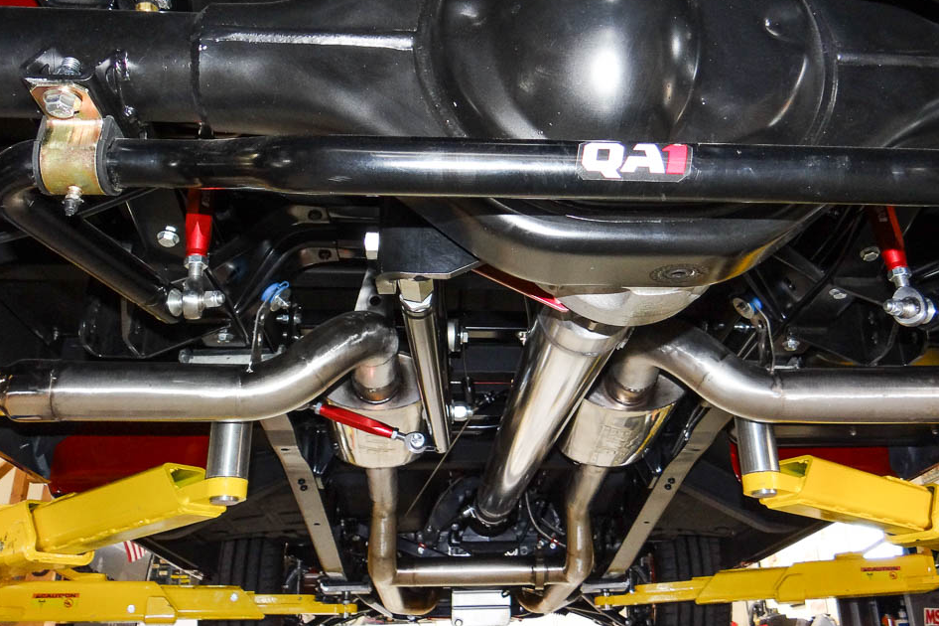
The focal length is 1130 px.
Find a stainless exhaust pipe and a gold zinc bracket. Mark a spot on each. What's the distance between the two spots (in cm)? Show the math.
Stainless exhaust pipe: at (804, 386), depth ≈ 138.7 cm
Gold zinc bracket: at (70, 137), depth ≈ 92.5 cm
Offset in the image plane ≈ 75.8 cm
Depth offset = 138.7 - 92.5 = 46.2 cm
Distance = sqrt(offset in the image plane^2 + depth offset^2) = sqrt(75.8^2 + 46.2^2) = 88.8 cm
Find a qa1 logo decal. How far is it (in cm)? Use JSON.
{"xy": [633, 161], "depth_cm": 83.7}
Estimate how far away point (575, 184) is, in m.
0.836
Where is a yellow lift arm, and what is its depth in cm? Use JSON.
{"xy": [798, 581], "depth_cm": 227.8}
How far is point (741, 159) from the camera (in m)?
0.844
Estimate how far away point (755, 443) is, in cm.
153.5
